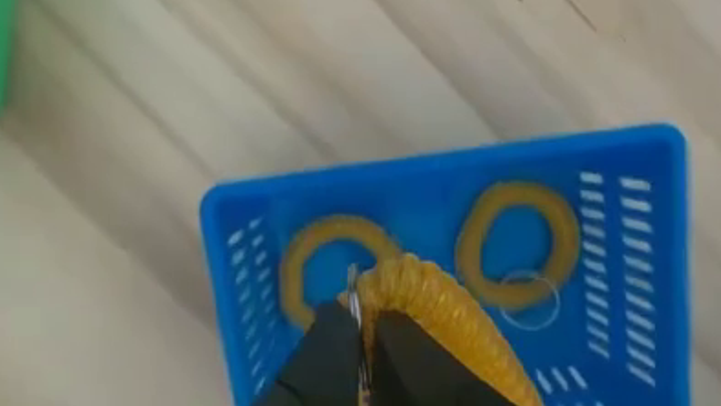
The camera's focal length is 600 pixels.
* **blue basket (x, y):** (634, 172)
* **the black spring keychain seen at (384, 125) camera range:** not in this picture
